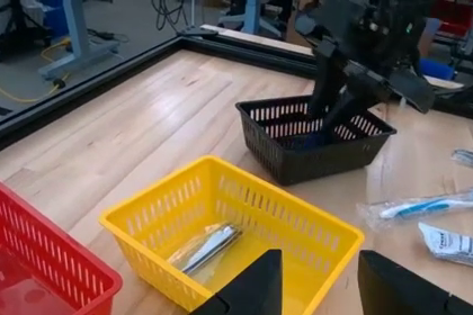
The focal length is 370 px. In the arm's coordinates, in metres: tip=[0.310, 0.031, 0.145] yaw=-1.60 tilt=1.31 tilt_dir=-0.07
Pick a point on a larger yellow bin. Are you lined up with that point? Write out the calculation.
Larger yellow bin: at (231, 241)
Going straight down, the gripper lands: below the image
Gap right in the image ~ -0.040 m
Gap up in the image ~ 0.156 m
Image right, in the arm's axes = (cos(yaw), sin(yaw)) = (cos(-1.60), sin(-1.60)) = (-0.029, -1.000)
Image up, in the arm's axes = (-sin(yaw), cos(yaw)) = (1.000, -0.029)
Move = gap right * image right + gap up * image up = -0.040 * (-0.029, -1.000) + 0.156 * (1.000, -0.029) = (0.157, 0.035) m
Goal = tip + move = (0.310, 0.031) + (0.157, 0.035) = (0.467, 0.066) m
Distance to move = sqrt(0.157**2 + 0.035**2) = 0.161 m
Lined up (within 0.02 m)? 0.161 >= 0.02, so no
